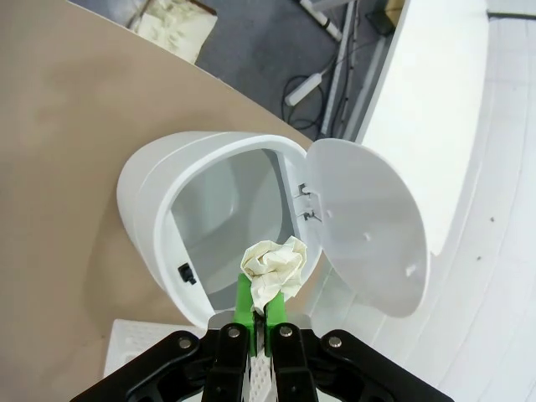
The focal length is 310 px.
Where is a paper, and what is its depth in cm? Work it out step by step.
Pixel: (272, 265)
Edge pixels: (251, 281), (304, 264)
Apparent span = √((304 - 251)² + (281 - 264)²) = 56 px
Physical span ≈ 2.4 cm
Distance from the camera = focal length · physical span / apparent span = 310 · 2.4 / 56 = 13.3 cm
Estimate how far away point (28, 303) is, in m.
0.224
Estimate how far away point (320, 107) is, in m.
1.601
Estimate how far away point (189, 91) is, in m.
0.281
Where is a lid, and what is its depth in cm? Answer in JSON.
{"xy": [371, 229], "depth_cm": 17.1}
